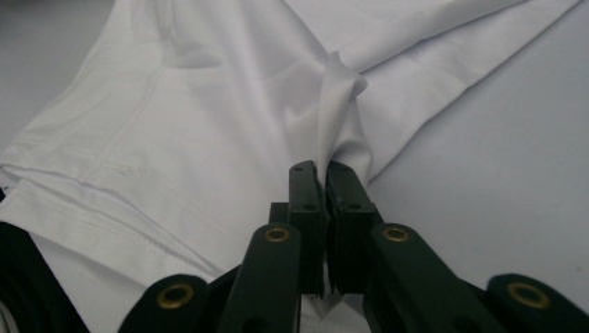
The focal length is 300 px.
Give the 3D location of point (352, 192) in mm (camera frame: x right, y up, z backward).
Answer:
(16, -7, -84)

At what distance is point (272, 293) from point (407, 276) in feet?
0.082

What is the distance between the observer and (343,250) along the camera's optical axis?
0.077 meters

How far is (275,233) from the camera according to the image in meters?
0.072

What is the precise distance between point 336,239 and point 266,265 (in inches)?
0.96

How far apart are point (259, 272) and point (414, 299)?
28 mm

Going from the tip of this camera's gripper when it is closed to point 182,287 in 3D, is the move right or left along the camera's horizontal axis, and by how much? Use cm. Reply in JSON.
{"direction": "left", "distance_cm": 3.0}

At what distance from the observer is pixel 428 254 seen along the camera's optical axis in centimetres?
6.2

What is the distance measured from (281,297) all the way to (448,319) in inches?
1.05

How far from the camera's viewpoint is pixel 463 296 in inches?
2.00

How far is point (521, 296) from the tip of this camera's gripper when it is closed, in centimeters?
6.9

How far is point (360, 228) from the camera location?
0.247 ft

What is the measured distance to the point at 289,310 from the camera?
4.9 cm

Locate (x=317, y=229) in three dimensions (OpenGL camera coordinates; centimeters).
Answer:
(0.6, -1.6, -7.6)

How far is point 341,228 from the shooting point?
0.249ft

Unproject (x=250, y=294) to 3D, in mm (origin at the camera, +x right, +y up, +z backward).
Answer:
(-7, -22, -52)

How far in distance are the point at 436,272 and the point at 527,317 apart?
0.014 metres

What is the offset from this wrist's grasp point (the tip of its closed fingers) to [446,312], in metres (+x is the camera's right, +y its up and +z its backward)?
(0.015, -0.017, 0.065)

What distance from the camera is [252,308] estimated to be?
0.161 feet

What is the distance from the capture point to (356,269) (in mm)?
77
